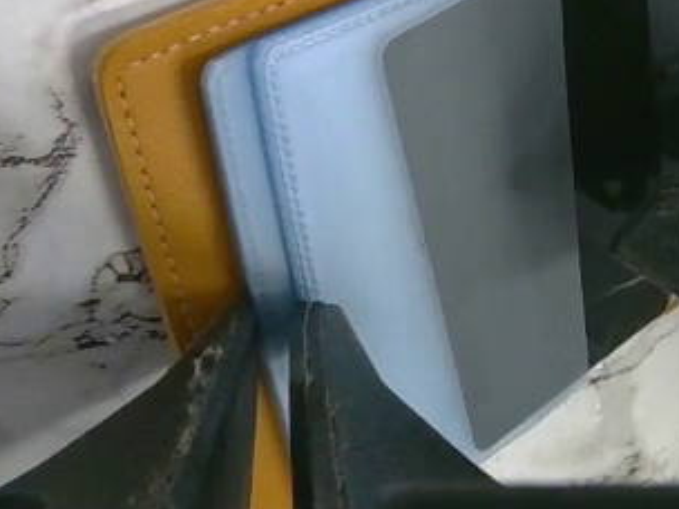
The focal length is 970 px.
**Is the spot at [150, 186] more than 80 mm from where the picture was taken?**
Yes

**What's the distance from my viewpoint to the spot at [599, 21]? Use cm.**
16.2 cm

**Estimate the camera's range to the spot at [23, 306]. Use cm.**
13.3 cm

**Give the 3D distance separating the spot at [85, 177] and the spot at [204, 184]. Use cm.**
1.6 cm

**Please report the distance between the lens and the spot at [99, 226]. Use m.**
0.134 m

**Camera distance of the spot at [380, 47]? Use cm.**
13.8 cm

